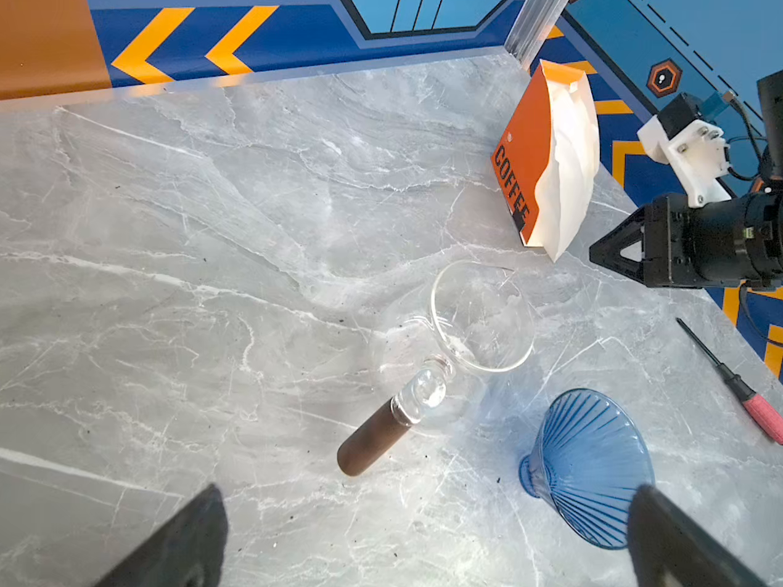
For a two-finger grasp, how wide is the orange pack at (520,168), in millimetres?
115 mm

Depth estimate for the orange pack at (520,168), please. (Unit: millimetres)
465 mm

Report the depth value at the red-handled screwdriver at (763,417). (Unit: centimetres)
46.4 cm

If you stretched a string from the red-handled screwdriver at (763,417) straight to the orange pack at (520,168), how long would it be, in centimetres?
37.8 cm

